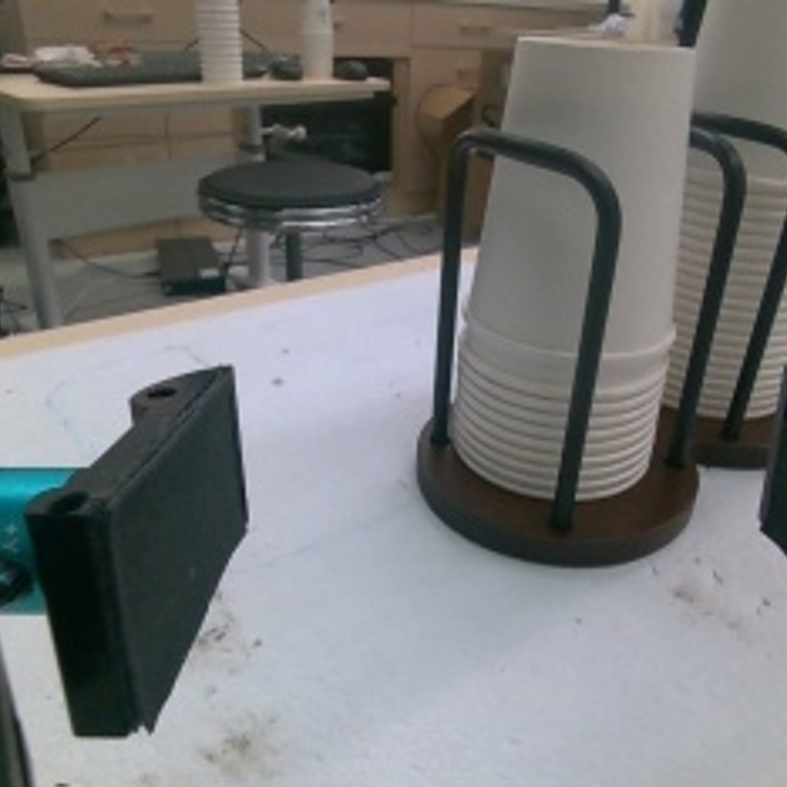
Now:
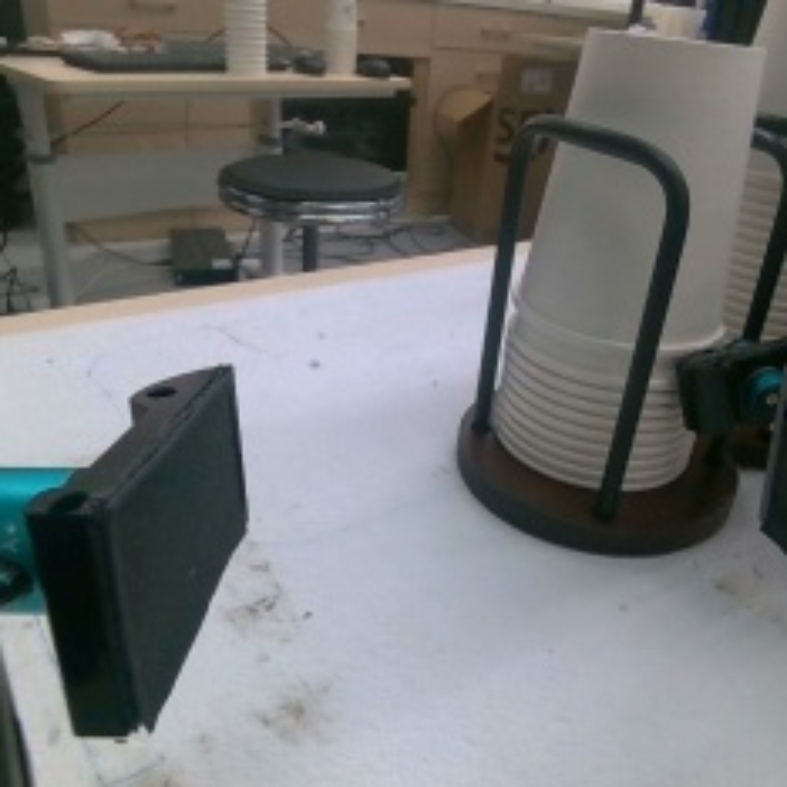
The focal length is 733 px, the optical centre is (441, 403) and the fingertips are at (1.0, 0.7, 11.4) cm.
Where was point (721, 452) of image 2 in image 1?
[681, 456]
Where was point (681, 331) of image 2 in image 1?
[630, 336]
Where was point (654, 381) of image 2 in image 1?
[600, 390]
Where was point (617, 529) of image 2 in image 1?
[573, 540]
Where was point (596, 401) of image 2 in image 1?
[542, 412]
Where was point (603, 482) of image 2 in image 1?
[557, 492]
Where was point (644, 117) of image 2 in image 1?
[576, 125]
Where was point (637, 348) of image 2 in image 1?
[580, 357]
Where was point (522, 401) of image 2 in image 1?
[476, 415]
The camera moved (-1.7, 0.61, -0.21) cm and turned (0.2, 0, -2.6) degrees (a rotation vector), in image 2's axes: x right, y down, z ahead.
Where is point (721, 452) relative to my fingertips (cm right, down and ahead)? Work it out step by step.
In image 1: (681, 456)
Lens distortion: small
Corrected for the turn = (681, 456) rotated by (-0.2, 0, 2.6) degrees = (678, 469)
Disparity in x = 678 - 721 = -43 px
Pixels from centre = 678 - 441 = 237 px
Depth = (focal length * move right - pixels from centre * move ahead) / disparity = (733 * (-1.7) - 237 * (-0.21)) / (-43) = (-1246.1 - (-49.77)) / (-43) = -1196.33 / (-43) = 27.8 cm
Right of the camera = (x - centre x) * depth / focal length = (721 - 441) * 27.8 / 733 = 10.6 cm
Down from the camera = (y - centre y) * depth / focal length = (452 - 403) * 27.8 / 733 = 1.9 cm
From the fingertips = (right, down, depth) - fingertips = (10.6, 1.9, 27.8) - (1.0, 0.7, 11.4) = (9.6, 1.2, 16.4) cm
Between the fingers? no
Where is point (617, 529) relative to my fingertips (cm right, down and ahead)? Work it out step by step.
In image 1: (573, 540)
Lens distortion: small
Corrected for the turn = (573, 540) rotated by (-0.2, 0, 2.6) degrees = (567, 549)
Disparity in x = 567 - 617 = -50 px
Pixels from centre = 567 - 441 = 126 px
Depth = (focal length * move right - pixels from centre * move ahead) / disparity = (733 * (-1.7) - 126 * (-0.21)) / (-50) = (-1246.1 - (-26.46)) / (-50) = -1219.64 / (-50) = 24.4 cm
Right of the camera = (x - centre x) * depth / focal length = (617 - 441) * 24.4 / 733 = 5.9 cm
Down from the camera = (y - centre y) * depth / focal length = (529 - 403) * 24.4 / 733 = 4.2 cm
From the fingertips = (right, down, depth) - fingertips = (5.9, 4.2, 24.4) - (1.0, 0.7, 11.4) = (4.9, 3.5, 13.0) cm
Between the fingers? no
